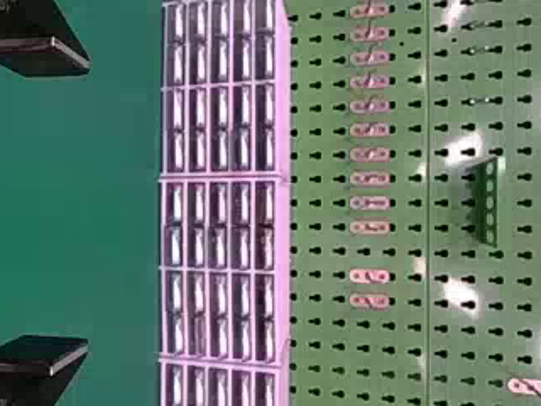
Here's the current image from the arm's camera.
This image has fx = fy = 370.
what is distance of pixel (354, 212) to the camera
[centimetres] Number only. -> 76.1
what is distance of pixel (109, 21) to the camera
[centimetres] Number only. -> 52.2
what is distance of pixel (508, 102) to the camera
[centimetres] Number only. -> 71.1
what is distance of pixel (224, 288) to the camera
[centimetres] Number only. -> 65.1
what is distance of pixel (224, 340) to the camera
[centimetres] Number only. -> 64.8
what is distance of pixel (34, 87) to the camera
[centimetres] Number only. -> 38.9
